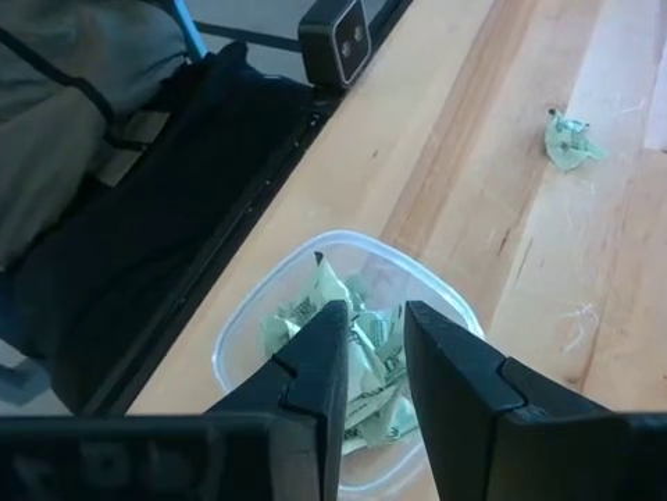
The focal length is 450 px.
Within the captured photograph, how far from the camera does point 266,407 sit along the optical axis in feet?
0.198

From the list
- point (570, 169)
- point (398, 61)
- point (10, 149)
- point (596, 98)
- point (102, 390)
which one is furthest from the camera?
point (10, 149)

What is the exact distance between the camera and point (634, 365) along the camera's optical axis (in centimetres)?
19.7

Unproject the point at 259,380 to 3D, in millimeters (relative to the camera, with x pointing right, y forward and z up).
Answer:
(-11, 68, -19)

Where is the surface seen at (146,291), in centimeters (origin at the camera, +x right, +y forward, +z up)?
(-18.5, 45.3, -4.1)

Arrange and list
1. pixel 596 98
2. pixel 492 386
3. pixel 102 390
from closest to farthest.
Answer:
pixel 492 386 < pixel 102 390 < pixel 596 98

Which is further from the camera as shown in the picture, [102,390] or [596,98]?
[596,98]

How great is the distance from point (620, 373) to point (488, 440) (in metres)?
0.169

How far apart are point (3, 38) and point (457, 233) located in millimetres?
515

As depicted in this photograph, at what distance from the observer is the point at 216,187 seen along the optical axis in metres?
0.500

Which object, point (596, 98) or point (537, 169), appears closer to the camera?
point (537, 169)

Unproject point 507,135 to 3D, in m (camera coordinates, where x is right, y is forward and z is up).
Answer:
(0.108, 0.278, 0.071)

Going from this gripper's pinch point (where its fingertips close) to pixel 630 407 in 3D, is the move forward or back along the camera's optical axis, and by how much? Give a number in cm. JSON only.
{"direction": "forward", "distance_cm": 7.9}

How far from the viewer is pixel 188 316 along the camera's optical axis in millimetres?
243

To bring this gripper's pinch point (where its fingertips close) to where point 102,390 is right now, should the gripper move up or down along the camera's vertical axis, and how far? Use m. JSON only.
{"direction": "down", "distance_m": 0.052}

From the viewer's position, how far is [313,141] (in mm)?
298

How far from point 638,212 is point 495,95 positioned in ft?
0.383

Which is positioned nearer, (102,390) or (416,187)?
(102,390)

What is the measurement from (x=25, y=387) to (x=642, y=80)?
0.827 m

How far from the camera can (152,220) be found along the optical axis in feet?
1.598

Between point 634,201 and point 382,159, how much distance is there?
0.465 feet

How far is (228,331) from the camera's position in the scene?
233 millimetres

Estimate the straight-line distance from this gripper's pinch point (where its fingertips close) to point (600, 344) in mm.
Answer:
147

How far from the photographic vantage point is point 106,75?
0.512 metres

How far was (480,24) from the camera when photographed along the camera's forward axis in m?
0.342

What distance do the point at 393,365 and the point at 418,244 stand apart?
8.6 cm

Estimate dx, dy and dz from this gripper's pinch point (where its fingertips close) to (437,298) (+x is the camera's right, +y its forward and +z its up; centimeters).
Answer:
(2.7, 6.4, 0.0)
